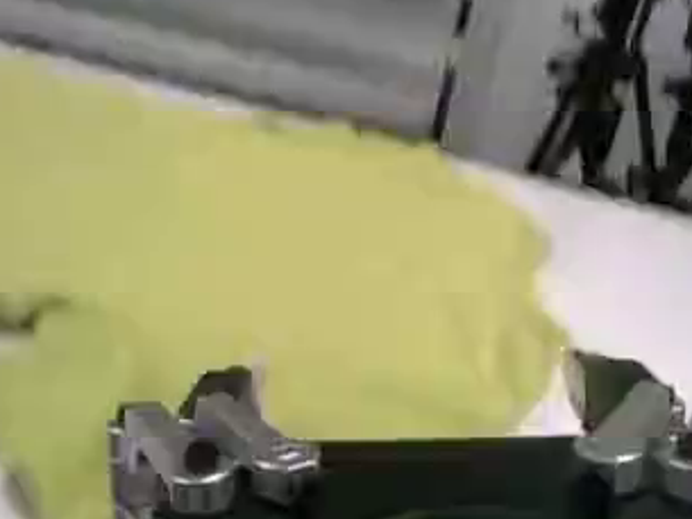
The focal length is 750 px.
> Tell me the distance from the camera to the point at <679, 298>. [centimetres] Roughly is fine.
about 40 centimeters
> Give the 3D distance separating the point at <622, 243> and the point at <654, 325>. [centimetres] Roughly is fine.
about 10 centimeters
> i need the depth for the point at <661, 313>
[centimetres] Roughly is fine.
about 38 centimeters
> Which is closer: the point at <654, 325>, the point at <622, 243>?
the point at <654, 325>
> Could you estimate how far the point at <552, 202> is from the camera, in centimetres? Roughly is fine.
about 50 centimeters
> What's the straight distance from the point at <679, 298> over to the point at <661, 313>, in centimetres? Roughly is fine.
about 3 centimeters
